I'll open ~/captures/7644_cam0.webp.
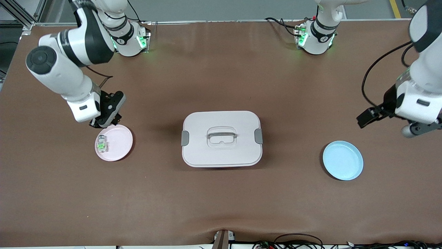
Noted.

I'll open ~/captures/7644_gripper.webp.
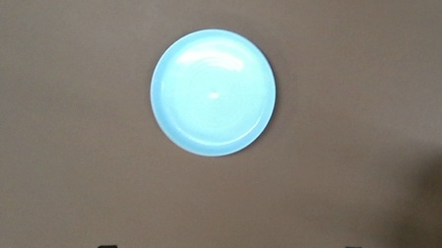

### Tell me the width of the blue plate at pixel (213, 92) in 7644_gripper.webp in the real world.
I'd say 18.6 cm.

